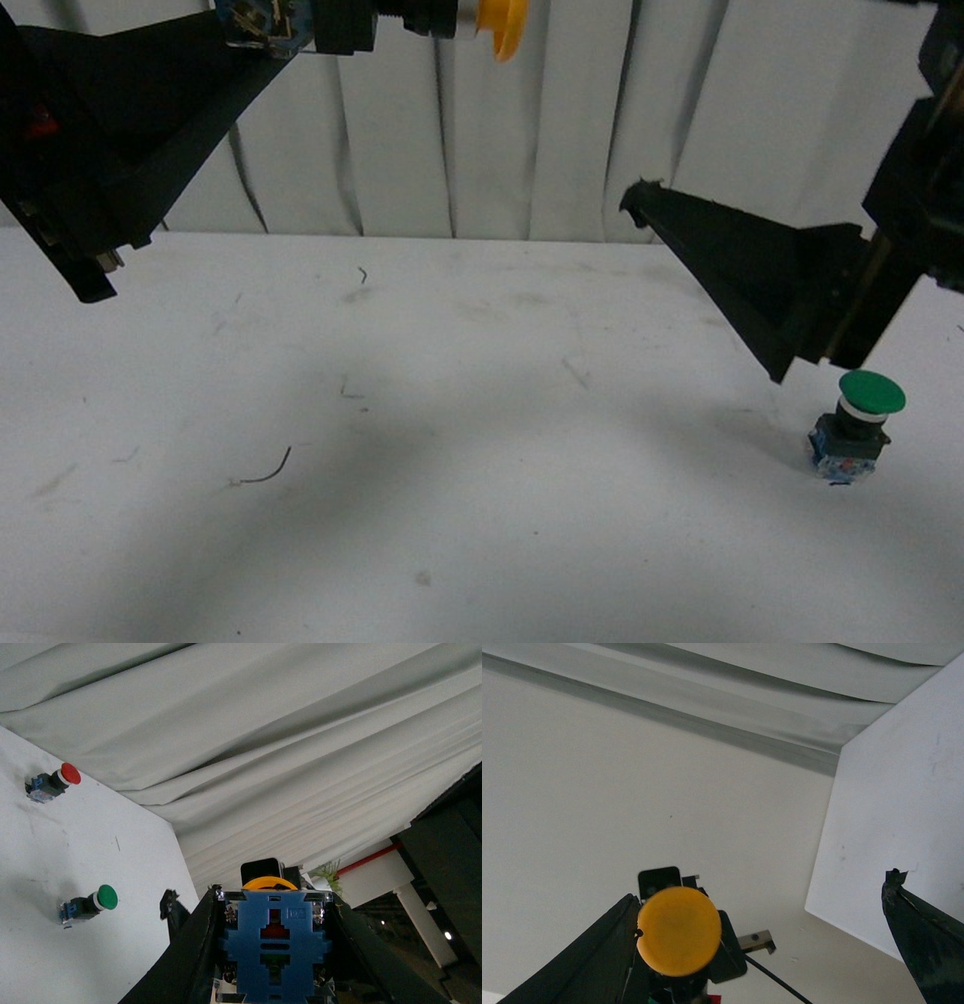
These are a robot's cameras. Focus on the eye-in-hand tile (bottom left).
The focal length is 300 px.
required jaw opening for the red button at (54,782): 3.7 cm
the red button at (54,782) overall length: 8.4 cm
